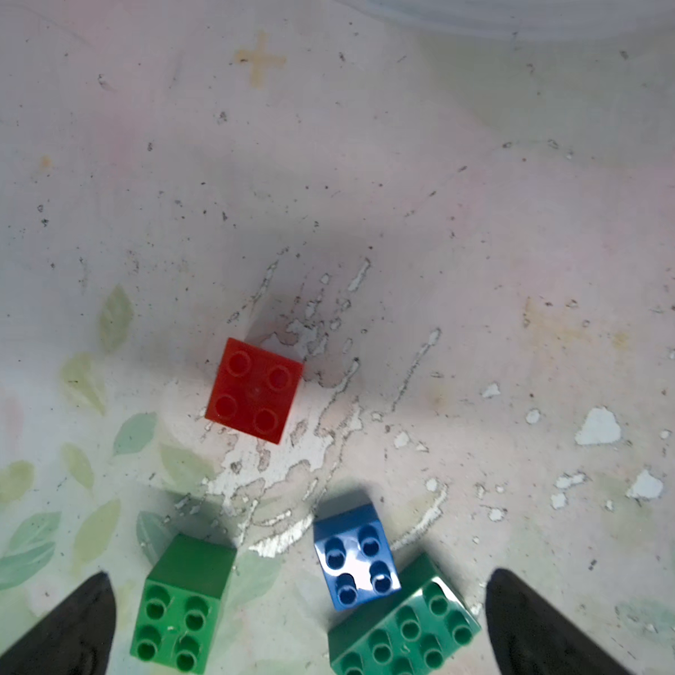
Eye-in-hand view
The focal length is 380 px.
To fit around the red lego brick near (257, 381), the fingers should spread 0.031 metres.
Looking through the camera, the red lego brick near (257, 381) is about 0.148 metres away.
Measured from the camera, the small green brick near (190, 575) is 0.164 metres away.
